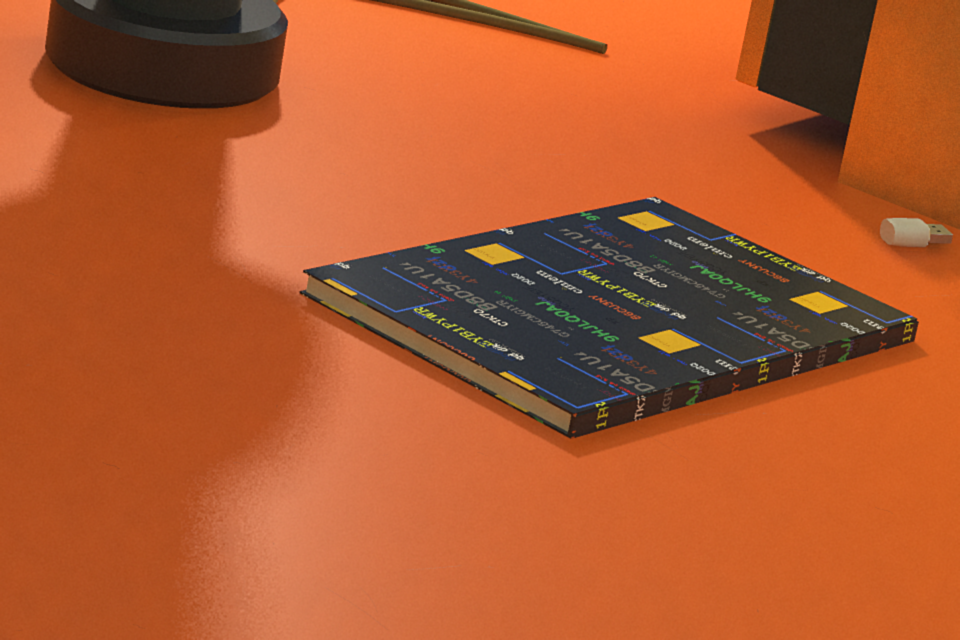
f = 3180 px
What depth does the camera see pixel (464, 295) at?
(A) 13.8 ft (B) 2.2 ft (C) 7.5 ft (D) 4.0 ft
D
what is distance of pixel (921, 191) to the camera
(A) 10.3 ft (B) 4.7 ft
B
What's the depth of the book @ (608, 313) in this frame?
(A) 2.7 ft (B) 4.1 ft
B
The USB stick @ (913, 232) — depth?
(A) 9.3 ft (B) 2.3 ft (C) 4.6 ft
C
